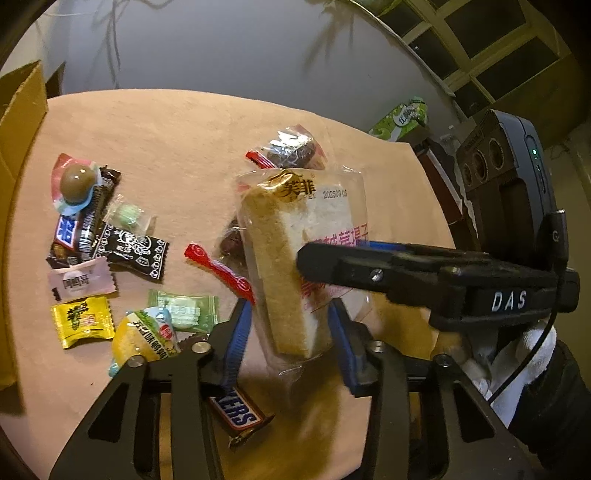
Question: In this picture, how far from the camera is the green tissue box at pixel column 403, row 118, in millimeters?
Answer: 713 millimeters.

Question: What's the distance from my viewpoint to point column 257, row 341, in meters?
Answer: 0.14 meters.

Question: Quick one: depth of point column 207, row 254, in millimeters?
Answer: 142 millimeters.

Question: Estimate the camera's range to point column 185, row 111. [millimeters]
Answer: 169 millimeters.

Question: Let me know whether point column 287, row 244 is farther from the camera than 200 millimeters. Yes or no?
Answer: No.

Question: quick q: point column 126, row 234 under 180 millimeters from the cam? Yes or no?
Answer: Yes.

